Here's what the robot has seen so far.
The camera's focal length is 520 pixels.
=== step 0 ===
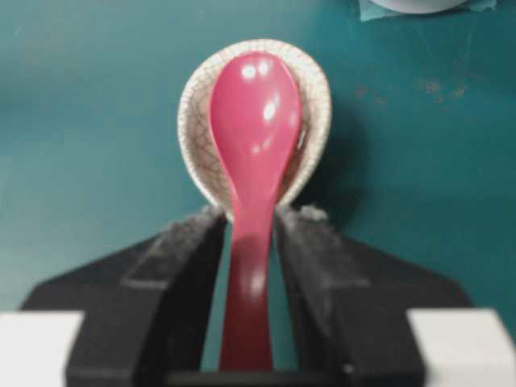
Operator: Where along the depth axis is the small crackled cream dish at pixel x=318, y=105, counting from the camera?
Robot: Close to 0.219 meters.
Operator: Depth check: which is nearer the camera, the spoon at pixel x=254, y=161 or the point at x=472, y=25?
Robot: Going with the spoon at pixel x=254, y=161.
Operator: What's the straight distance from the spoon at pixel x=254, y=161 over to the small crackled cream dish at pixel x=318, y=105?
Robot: About 0.036 meters.
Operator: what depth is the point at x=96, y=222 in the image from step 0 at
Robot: I'd say 0.234 meters.
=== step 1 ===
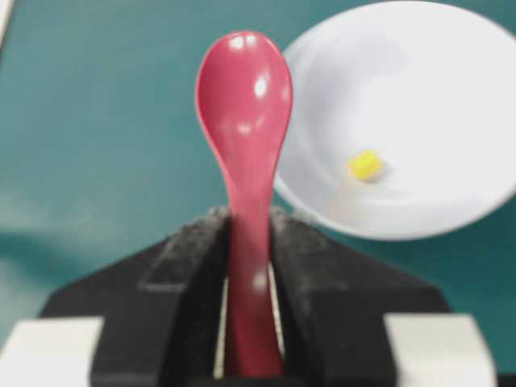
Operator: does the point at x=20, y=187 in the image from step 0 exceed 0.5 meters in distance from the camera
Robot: No.
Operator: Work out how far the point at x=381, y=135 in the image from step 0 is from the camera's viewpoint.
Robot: That's 0.237 meters.
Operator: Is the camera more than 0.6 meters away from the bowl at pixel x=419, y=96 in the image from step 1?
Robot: No.
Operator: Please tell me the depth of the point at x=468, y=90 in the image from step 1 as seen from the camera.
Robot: It's about 0.323 meters away.
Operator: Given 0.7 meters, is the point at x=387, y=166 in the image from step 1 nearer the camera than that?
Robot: Yes.
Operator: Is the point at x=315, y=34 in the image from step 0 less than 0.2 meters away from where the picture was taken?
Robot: No.
